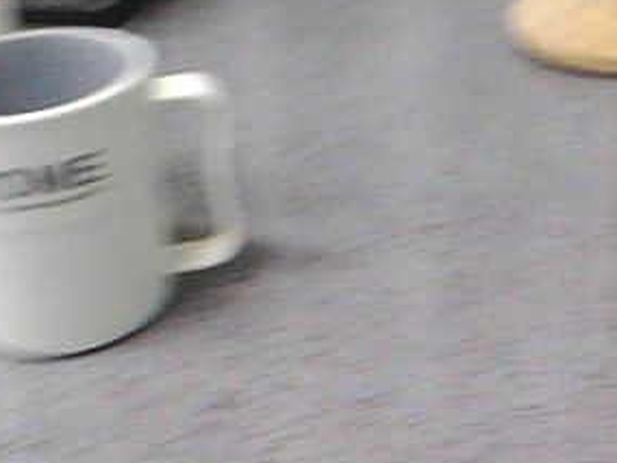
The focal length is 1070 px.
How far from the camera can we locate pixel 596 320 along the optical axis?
38.7 centimetres

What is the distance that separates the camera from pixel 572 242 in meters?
0.434

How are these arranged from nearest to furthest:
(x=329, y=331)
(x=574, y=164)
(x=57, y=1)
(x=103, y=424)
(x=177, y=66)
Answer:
(x=103, y=424)
(x=329, y=331)
(x=574, y=164)
(x=177, y=66)
(x=57, y=1)

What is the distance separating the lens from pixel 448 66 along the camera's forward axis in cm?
60.4

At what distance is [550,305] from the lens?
1.306 ft

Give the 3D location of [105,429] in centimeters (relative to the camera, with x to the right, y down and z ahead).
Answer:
(-6.8, 6.6, 36.1)

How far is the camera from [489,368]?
369mm

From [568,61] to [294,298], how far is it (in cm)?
24.9

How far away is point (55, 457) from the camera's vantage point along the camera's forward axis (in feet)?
1.152

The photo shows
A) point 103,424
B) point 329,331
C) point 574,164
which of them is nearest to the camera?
point 103,424

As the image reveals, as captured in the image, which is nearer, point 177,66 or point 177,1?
point 177,66

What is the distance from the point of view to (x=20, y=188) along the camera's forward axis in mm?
357

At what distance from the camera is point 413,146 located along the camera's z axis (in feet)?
1.717

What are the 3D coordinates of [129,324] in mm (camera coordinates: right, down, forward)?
(-67, 35, 404)

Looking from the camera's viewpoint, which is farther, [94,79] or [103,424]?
[94,79]

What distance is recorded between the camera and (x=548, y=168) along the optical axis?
49.2 cm

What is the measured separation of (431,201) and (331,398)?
0.141 meters

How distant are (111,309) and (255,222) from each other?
9.7 cm

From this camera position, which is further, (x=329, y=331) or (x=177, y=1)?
(x=177, y=1)

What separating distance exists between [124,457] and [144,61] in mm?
135

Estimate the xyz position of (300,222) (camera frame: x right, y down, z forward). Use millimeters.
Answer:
(-3, -4, 469)

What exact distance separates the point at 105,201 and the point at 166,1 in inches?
15.45

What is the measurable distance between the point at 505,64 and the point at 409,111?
0.257 feet
